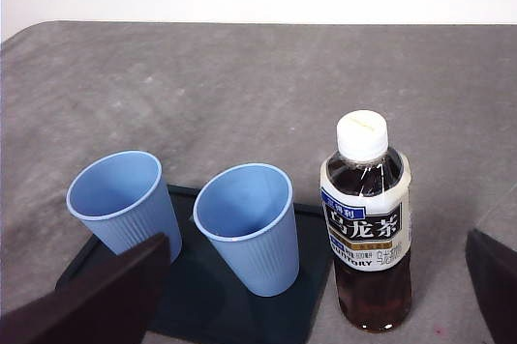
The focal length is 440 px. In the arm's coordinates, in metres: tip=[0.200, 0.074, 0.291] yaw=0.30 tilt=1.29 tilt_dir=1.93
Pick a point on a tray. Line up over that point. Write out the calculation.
Tray: at (207, 308)
Where the gripper would land: below the picture
Gap right in the picture ≈ -0.151 m
Gap up in the picture ≈ 0.147 m
Picture right, in the arm's axes = (cos(yaw), sin(yaw)) = (cos(0.30), sin(0.30)) = (0.955, 0.296)
Picture up, in the arm's axes = (-sin(yaw), cos(yaw)) = (-0.296, 0.955)
Move = gap right · picture right + gap up · picture up = -0.151 · (0.955, 0.296) + 0.147 · (-0.296, 0.955) = (-0.188, 0.096) m
Goal = tip + move = (0.200, 0.074) + (-0.188, 0.096) = (0.012, 0.170) m
Distance to move = √((-0.188)² + 0.096²) = 0.211 m
Lined up before moving (within 0.02 m)? 0.211 ≥ 0.02, so no
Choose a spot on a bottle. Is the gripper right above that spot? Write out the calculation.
Bottle: at (366, 175)
Where the gripper would land: below the picture
Gap right in the picture ≈ 0.014 m
Gap up in the picture ≈ 0.120 m
Picture right, in the arm's axes = (cos(yaw), sin(yaw)) = (cos(0.30), sin(0.30)) = (0.955, 0.296)
Picture up, in the arm's axes = (-sin(yaw), cos(yaw)) = (-0.296, 0.955)
Move = gap right · picture right + gap up · picture up = 0.014 · (0.955, 0.296) + 0.120 · (-0.296, 0.955) = (-0.022, 0.119) m
Goal = tip + move = (0.200, 0.074) + (-0.022, 0.119) = (0.178, 0.193) m
Distance to move = √((-0.022)² + 0.119²) = 0.121 m
Lined up (within 0.02 m)? 0.121 ≥ 0.02, so no
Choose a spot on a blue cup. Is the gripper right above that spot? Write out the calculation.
Blue cup: at (244, 214)
Where the gripper would land: below the picture
Gap right in the picture ≈ -0.107 m
Gap up in the picture ≈ 0.204 m
Picture right, in the arm's axes = (cos(yaw), sin(yaw)) = (cos(0.30), sin(0.30)) = (0.955, 0.296)
Picture up, in the arm's axes = (-sin(yaw), cos(yaw)) = (-0.296, 0.955)
Move = gap right · picture right + gap up · picture up = -0.107 · (0.955, 0.296) + 0.204 · (-0.296, 0.955) = (-0.163, 0.163) m
Goal = tip + move = (0.200, 0.074) + (-0.163, 0.163) = (0.037, 0.237) m
Distance to move = √((-0.163)² + 0.163²) = 0.231 m
Lined up (within 0.02 m)? 0.231 ≥ 0.02, so no
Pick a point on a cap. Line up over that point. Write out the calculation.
Cap: at (362, 128)
Where the gripper would land: below the picture
Gap right in the picture ≈ 0.015 m
Gap up in the picture ≈ 0.133 m
Picture right, in the arm's axes = (cos(yaw), sin(yaw)) = (cos(0.30), sin(0.30)) = (0.955, 0.296)
Picture up, in the arm's axes = (-sin(yaw), cos(yaw)) = (-0.296, 0.955)
Move = gap right · picture right + gap up · picture up = 0.015 · (0.955, 0.296) + 0.133 · (-0.296, 0.955) = (-0.025, 0.131) m
Goal = tip + move = (0.200, 0.074) + (-0.025, 0.131) = (0.175, 0.205) m
Distance to move = √((-0.025)² + 0.131²) = 0.133 m
Lined up before moving (within 0.02 m)? 0.133 ≥ 0.02, so no
